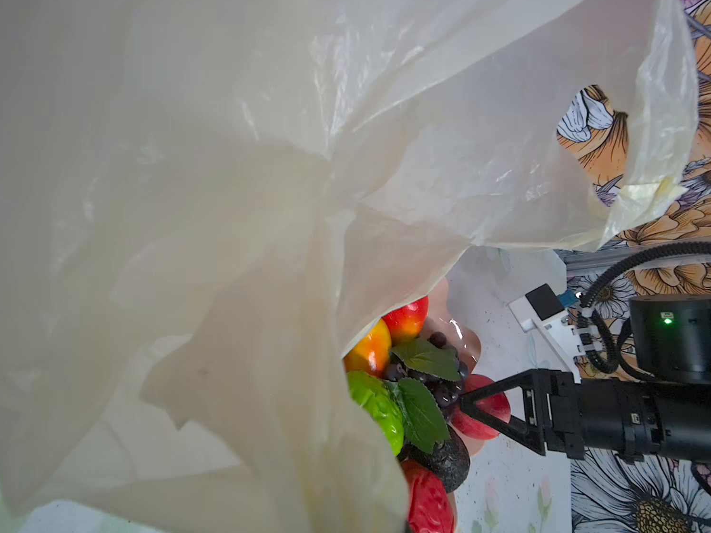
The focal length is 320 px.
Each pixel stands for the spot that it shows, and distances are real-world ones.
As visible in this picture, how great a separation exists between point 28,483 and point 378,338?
0.241 m

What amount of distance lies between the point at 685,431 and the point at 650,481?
1.867ft

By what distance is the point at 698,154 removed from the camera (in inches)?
20.39

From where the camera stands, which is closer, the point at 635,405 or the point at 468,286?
the point at 635,405

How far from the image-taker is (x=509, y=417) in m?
0.354

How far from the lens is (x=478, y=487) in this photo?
0.473 m

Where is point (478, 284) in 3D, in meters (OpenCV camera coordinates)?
(0.208, 0.027, 0.546)

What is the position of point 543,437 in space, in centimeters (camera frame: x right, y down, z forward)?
(16.3, 13.9, 28.4)

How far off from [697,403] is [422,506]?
0.233 meters

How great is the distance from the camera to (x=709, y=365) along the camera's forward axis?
0.245m

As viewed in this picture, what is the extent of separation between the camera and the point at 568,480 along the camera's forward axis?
66.8 cm

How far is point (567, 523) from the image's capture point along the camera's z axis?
0.638 metres

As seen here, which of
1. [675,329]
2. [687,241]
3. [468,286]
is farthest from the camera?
[687,241]

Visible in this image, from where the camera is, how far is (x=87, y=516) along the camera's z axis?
0.691 ft

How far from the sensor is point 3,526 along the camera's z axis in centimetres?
18.8

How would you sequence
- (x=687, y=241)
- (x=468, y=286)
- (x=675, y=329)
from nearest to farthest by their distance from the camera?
(x=675, y=329) < (x=468, y=286) < (x=687, y=241)

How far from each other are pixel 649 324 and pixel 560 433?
0.113 meters

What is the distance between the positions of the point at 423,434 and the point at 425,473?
37 millimetres

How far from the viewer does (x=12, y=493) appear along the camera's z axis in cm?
19.1

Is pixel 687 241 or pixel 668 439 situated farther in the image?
pixel 687 241

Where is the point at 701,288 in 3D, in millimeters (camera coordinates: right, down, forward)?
(742, 43, 685)

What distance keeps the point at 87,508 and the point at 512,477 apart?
564 mm
